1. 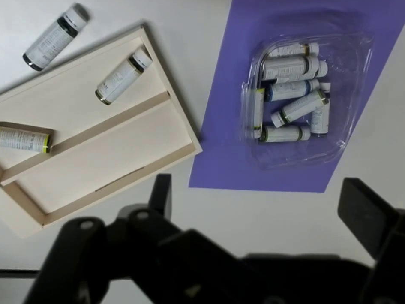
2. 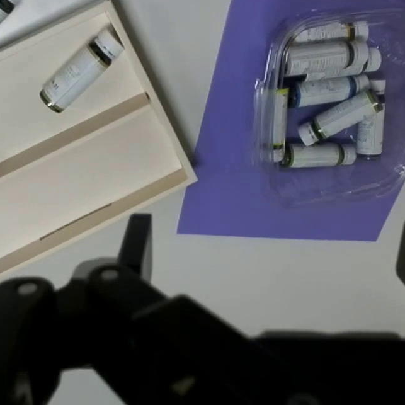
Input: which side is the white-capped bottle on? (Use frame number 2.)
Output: Left
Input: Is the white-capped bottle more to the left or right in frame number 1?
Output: Left
